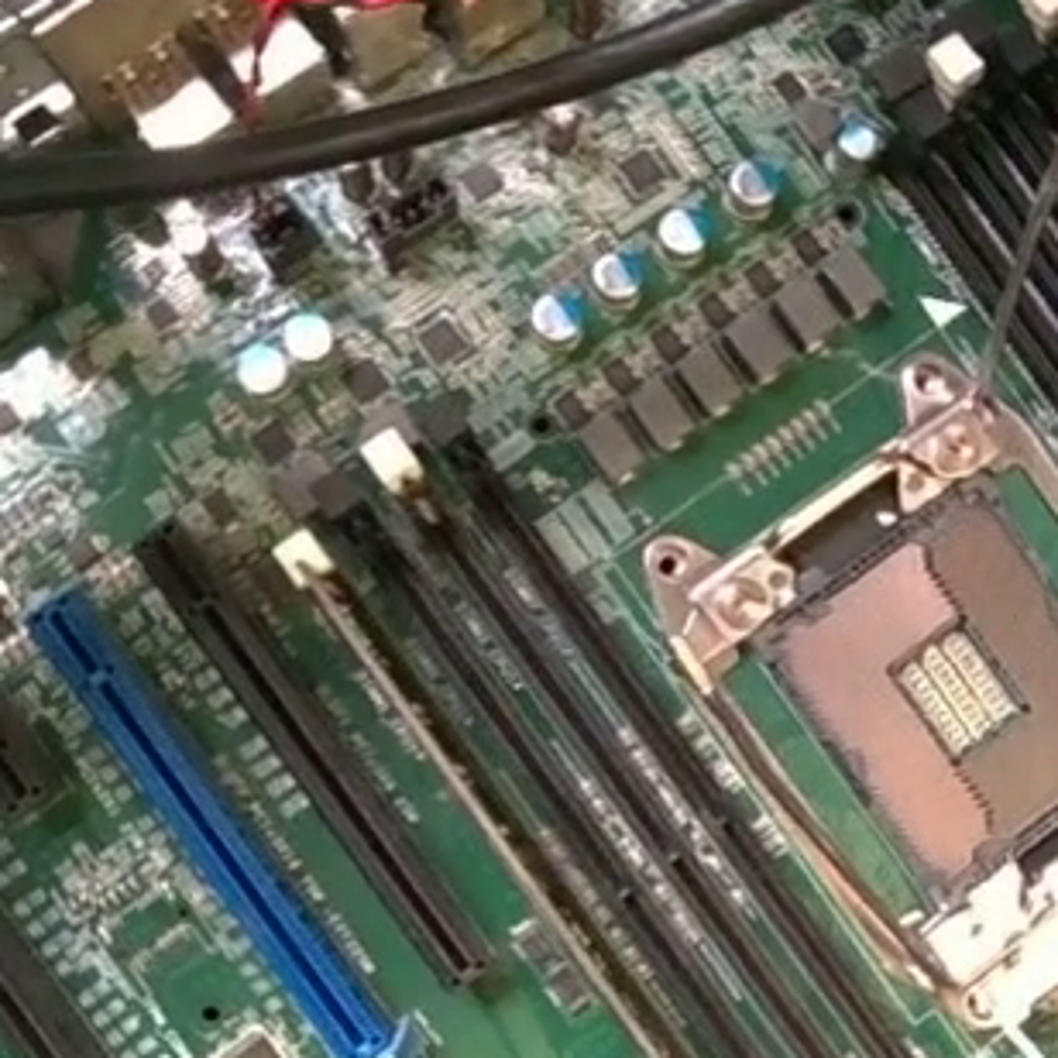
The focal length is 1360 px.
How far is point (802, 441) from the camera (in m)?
0.238
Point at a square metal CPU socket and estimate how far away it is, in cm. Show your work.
Pixel: (949, 678)
Edges: (865, 559), (1053, 825)
Apparent size = sqrt((1053 - 865)**2 + (825 - 559)**2) = 326 px
Physical size ~ 5.7 cm
Depth = focal length * physical size / apparent size = 1360 * 5.7 / 326 = 23.8 cm
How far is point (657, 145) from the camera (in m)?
0.238
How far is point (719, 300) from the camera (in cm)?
23.7
